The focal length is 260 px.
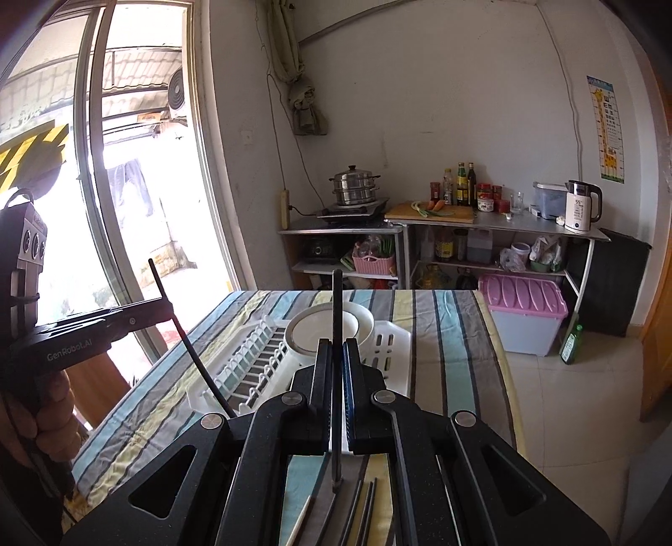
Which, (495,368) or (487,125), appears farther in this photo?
(487,125)

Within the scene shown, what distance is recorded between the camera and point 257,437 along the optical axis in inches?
2.30

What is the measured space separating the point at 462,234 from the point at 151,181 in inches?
118.37

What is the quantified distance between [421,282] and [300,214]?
0.880 meters

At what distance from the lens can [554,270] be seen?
1.105 meters

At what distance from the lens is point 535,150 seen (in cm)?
100.7

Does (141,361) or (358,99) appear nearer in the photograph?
(141,361)

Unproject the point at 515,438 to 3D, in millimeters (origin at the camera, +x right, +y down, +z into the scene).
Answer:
(249, 215, 241)

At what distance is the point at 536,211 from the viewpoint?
1053mm

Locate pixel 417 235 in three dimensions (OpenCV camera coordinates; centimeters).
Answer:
(48.6, -27.0, 144.7)

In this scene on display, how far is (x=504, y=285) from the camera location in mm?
1231

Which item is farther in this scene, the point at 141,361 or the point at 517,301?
the point at 517,301

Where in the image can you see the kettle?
(582, 208)

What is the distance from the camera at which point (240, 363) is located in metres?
0.463

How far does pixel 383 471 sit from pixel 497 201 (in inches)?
56.80

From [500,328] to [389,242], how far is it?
0.752 meters

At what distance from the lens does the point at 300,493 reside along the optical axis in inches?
9.48

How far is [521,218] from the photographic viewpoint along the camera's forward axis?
1.034 m
